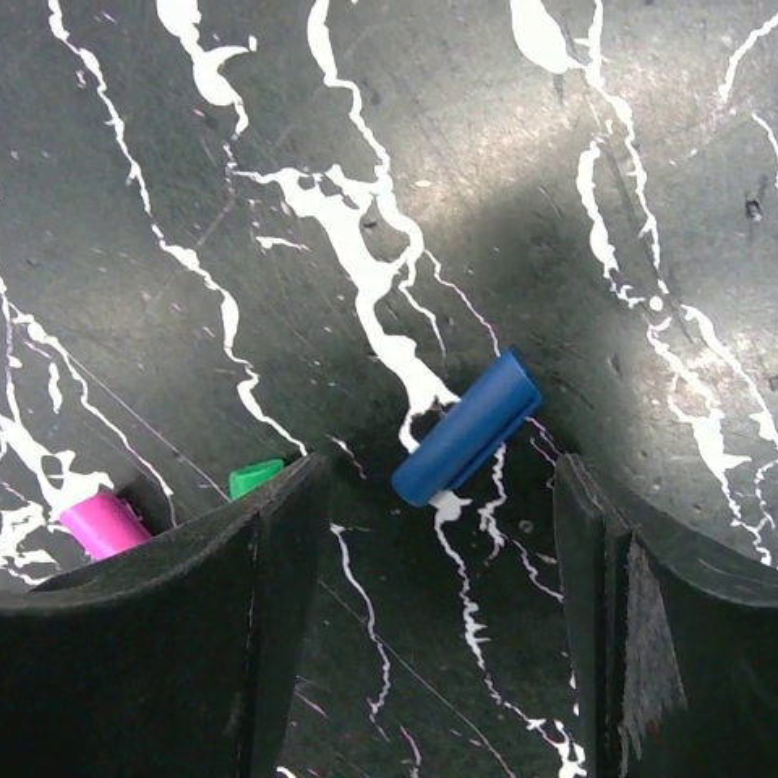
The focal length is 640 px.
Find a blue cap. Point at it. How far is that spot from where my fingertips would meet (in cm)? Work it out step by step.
Where the fingertips would meet: at (441, 466), depth ≈ 14.9 cm
Blue cap: at (498, 404), depth ≈ 13.9 cm
Forward = object depth - fingertip depth = 13.9 - 14.9 = -1.0 cm
Right of the fingertips ≈ 1.3 cm
Down from the fingertips ≈ -1.5 cm
Total distance = sqrt(forward^2 + right^2 + down^2) = sqrt((-1.0)^2 + 1.3^2 + (-1.5)^2) = 2.2 cm
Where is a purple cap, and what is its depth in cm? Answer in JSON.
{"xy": [102, 522], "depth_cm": 15.2}
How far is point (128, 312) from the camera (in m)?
0.151
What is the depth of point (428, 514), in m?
0.158
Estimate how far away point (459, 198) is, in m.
0.139
